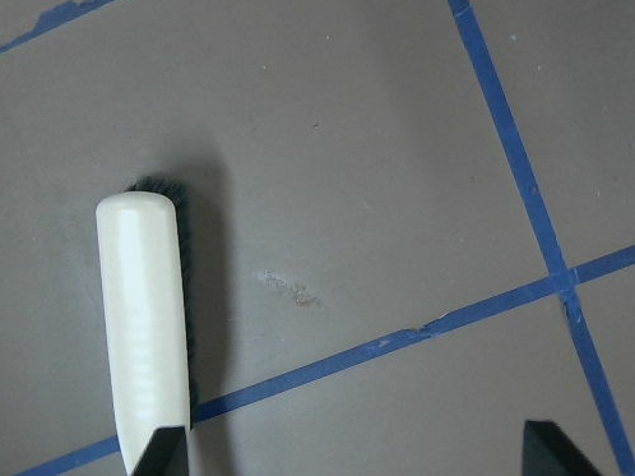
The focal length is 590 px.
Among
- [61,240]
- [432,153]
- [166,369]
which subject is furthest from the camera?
[61,240]

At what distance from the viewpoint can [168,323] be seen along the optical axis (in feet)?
0.942

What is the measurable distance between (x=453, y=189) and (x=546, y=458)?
196 millimetres

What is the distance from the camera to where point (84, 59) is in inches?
12.39

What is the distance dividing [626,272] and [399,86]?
0.154 metres

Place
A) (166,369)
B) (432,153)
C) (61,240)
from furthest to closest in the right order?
(61,240), (432,153), (166,369)

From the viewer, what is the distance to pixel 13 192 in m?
0.330

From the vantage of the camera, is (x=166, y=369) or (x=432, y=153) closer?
(x=166, y=369)

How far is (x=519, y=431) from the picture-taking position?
332 millimetres

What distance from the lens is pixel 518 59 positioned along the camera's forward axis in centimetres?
30.0

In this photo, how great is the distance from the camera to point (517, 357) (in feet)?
1.068

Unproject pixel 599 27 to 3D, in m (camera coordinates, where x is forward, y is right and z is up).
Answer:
(0.295, 0.141, 0.105)

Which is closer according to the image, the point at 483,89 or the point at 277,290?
the point at 483,89

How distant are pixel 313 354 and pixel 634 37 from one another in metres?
0.233

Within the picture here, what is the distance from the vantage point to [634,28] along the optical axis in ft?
0.966

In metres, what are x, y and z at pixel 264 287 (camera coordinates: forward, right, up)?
(0.329, -0.029, -0.028)

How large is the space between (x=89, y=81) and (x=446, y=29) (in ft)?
0.624

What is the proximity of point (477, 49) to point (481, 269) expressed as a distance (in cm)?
11.5

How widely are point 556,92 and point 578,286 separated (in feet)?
0.336

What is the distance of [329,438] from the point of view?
34.0 cm

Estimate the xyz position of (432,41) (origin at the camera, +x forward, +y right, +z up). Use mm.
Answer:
(302, 59, 100)

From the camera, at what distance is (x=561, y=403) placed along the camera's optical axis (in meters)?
0.328
